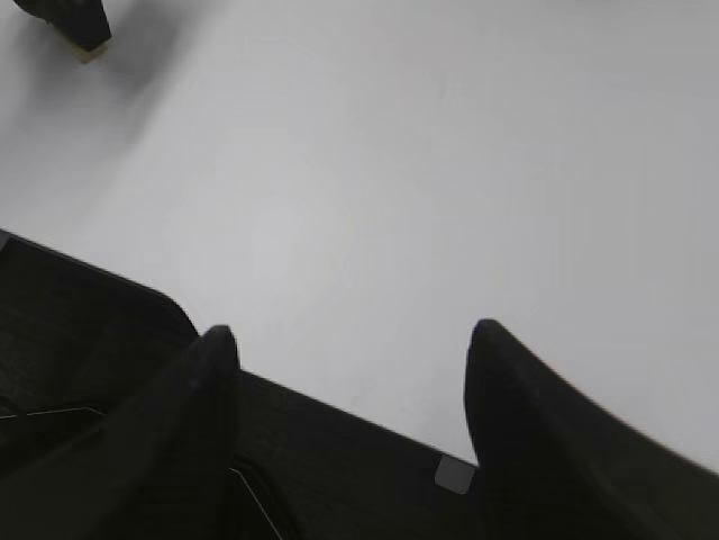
The depth of the point at x=45, y=388 is 985mm.
Seen from the camera, of the point at x=564, y=437 and the point at x=453, y=251 the further one is the point at x=453, y=251.
When the point at x=682, y=407 and the point at x=287, y=156 are compared by camera distance, the farther is the point at x=287, y=156.
